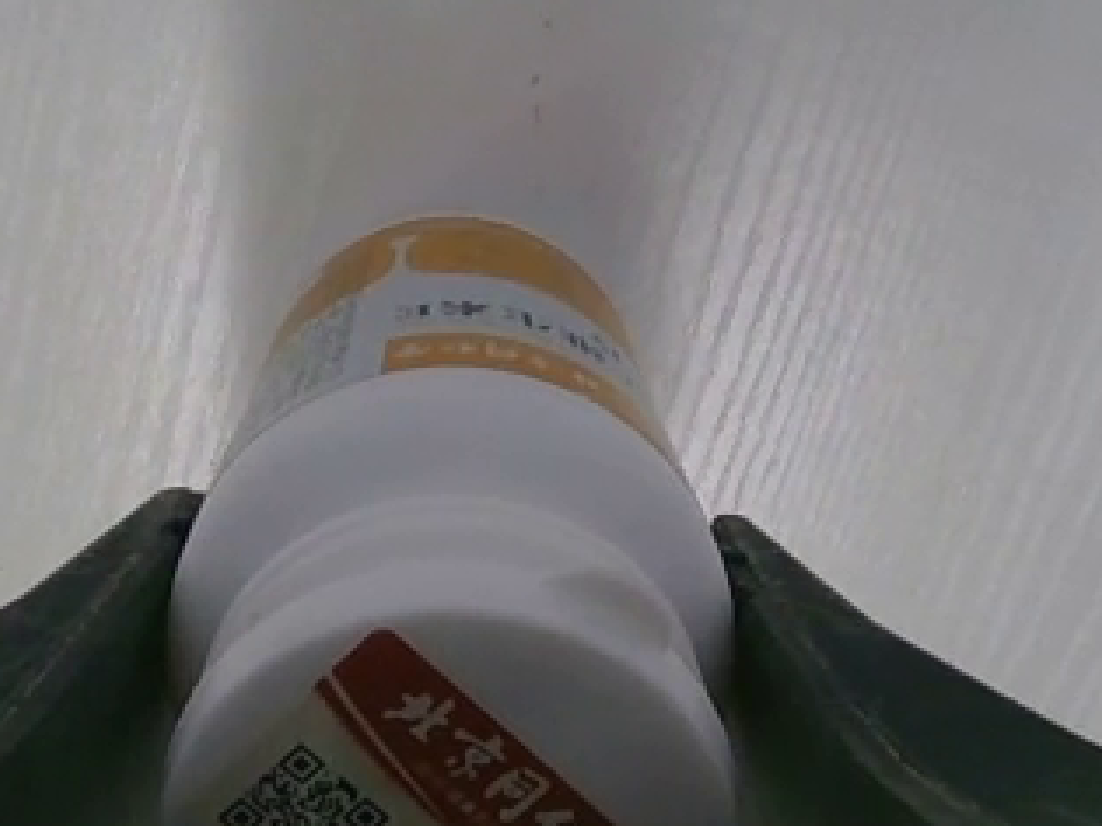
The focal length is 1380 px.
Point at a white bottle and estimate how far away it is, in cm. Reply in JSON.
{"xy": [453, 785], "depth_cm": 9.4}
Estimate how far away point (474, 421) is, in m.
0.115
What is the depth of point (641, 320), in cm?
19.0
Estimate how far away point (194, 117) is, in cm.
18.2
